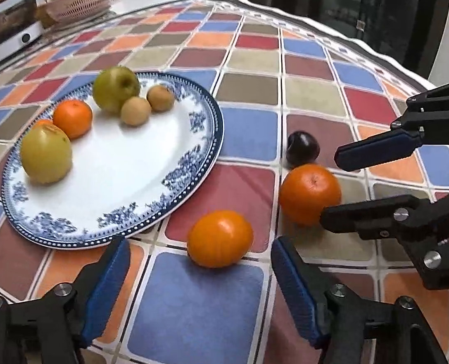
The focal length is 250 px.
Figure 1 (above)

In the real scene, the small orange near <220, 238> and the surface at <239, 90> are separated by 18.4 centimeters, point to point.
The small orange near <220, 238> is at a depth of 13.2 centimeters.
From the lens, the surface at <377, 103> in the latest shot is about 25.9 centimeters away.
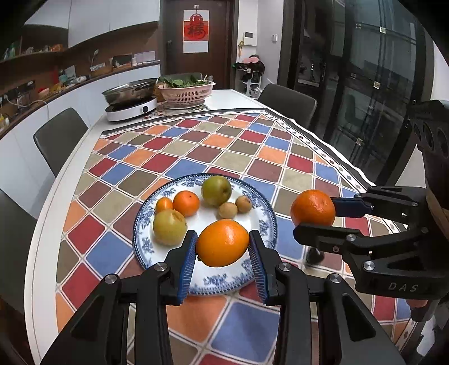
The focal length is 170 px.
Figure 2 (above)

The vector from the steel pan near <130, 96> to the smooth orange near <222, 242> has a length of 71.2 centimeters.
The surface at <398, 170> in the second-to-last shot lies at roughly 19.4 centimeters from the camera.
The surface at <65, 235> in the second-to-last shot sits 14.4 centimeters from the camera.
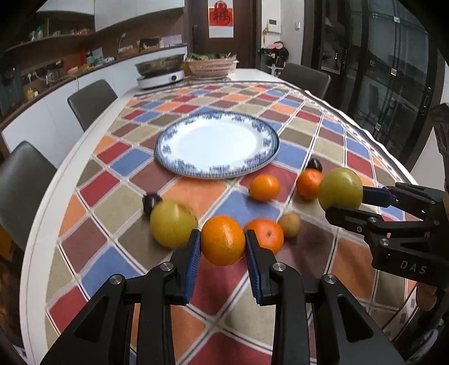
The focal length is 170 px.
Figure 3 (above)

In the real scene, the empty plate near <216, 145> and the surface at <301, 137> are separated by 18.0 centimeters, point to point.
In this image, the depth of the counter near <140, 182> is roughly 23.9 centimeters.
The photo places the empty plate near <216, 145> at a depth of 29.3 centimeters.
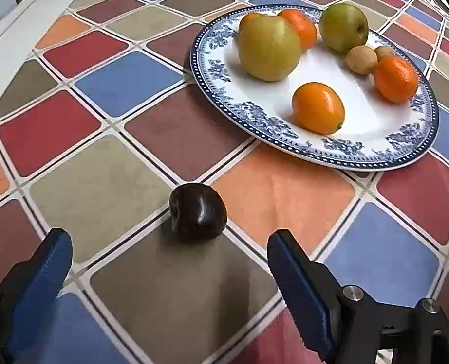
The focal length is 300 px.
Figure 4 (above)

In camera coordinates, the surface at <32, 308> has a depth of 7.1 centimeters.
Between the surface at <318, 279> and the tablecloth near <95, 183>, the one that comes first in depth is the surface at <318, 279>.
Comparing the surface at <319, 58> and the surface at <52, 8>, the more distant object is the surface at <52, 8>.
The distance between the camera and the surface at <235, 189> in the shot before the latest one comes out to 22.7 centimeters.
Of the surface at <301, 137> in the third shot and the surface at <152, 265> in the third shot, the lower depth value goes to the surface at <152, 265> in the third shot.
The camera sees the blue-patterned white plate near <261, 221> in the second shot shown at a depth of 25.9 centimeters.
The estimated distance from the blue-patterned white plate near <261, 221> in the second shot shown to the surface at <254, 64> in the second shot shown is 213.1 centimeters.
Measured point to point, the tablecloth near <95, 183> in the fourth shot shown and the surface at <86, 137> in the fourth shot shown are 4.0 centimeters apart.
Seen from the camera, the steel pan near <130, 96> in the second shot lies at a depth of 54.9 centimeters.
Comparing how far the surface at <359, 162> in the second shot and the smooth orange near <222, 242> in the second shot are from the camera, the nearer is the smooth orange near <222, 242> in the second shot.
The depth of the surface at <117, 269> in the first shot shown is 9.6 centimeters.
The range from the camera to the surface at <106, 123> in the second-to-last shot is 42.8 centimeters.
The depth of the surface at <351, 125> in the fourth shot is 19.9 centimeters.
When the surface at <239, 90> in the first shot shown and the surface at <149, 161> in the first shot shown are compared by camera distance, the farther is the surface at <239, 90> in the first shot shown.
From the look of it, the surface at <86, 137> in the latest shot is 18.4 centimeters from the camera.
